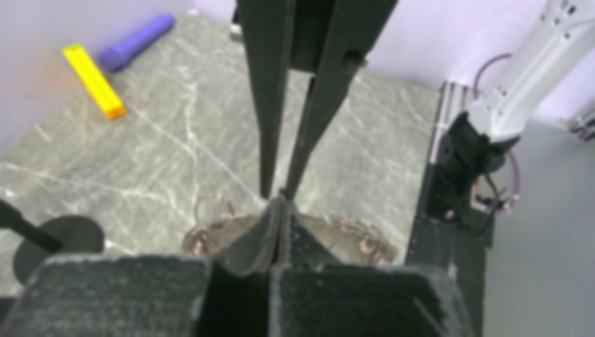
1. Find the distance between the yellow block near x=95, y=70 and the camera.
About 55.8 cm.
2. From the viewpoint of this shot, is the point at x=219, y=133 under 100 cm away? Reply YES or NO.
YES.
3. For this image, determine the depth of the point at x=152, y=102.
About 62.1 cm.
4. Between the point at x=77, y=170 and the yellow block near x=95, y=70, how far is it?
About 19.0 cm.
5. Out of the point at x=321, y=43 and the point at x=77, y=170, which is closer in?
The point at x=321, y=43.
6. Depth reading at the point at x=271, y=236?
About 9.6 cm.
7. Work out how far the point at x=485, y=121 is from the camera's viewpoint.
About 41.9 cm.
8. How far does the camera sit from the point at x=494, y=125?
About 40.8 cm.
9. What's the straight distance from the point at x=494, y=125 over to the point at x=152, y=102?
About 60.9 cm.
